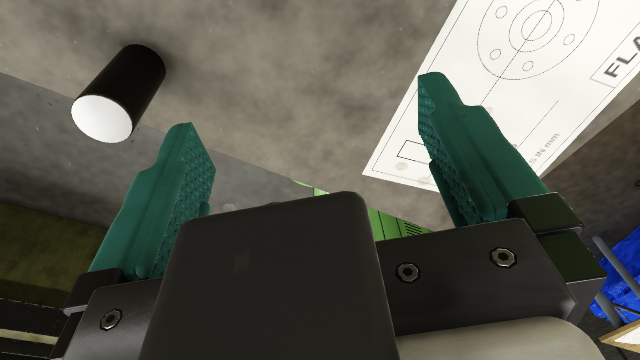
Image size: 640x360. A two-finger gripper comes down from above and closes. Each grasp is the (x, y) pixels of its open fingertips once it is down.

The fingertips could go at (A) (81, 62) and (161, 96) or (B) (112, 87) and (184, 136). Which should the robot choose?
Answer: A

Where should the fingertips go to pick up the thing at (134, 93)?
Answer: [[76, 71], [156, 122]]

